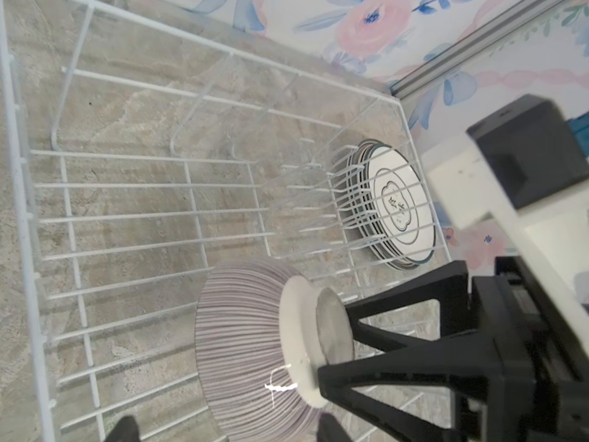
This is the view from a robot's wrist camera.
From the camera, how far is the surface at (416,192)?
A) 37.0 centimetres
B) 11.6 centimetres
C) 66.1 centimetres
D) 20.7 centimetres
C) 66.1 centimetres
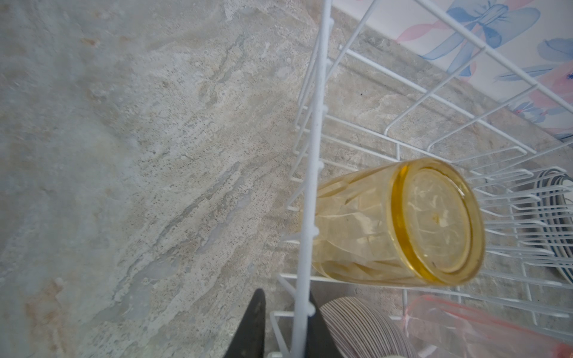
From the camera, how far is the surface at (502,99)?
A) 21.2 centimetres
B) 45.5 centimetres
B) 45.5 centimetres
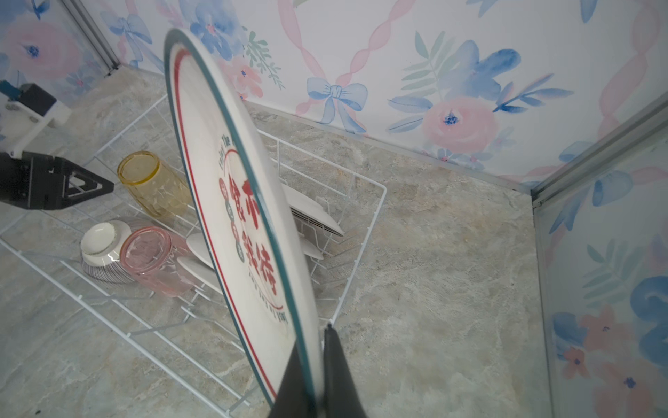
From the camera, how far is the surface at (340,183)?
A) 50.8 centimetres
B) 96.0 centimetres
A) 50.8 centimetres
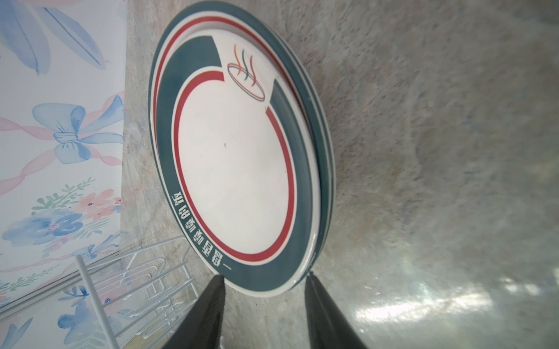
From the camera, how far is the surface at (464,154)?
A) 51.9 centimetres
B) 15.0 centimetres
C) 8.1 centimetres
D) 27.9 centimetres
C) 8.1 centimetres
